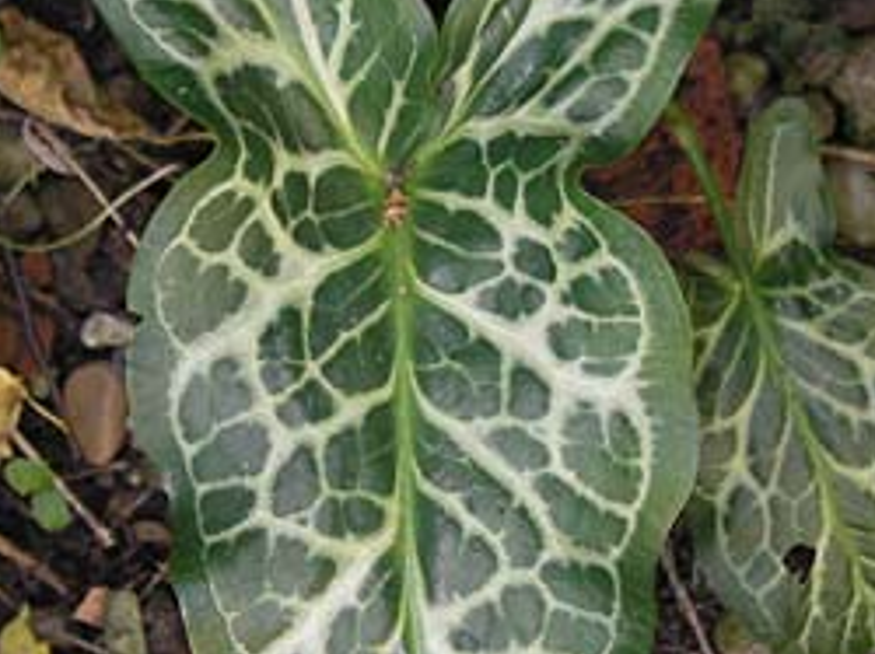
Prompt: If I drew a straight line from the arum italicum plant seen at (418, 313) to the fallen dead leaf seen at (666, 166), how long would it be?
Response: It comes to 122 millimeters.

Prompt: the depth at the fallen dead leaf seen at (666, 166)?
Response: Roughly 692 millimeters from the viewpoint.

